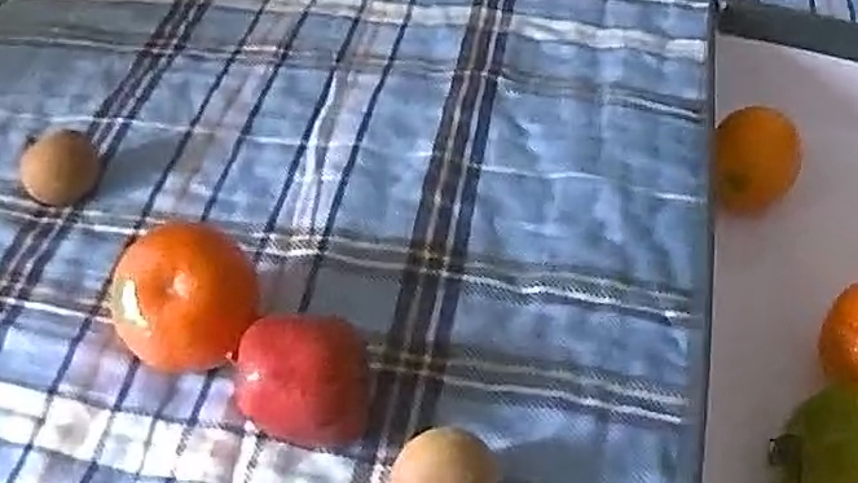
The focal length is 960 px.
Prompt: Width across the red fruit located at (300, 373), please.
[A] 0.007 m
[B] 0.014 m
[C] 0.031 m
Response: C

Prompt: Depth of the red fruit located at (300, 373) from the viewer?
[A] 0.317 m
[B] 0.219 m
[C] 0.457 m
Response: B

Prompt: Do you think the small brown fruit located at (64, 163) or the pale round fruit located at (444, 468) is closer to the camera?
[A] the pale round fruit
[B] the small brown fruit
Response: A

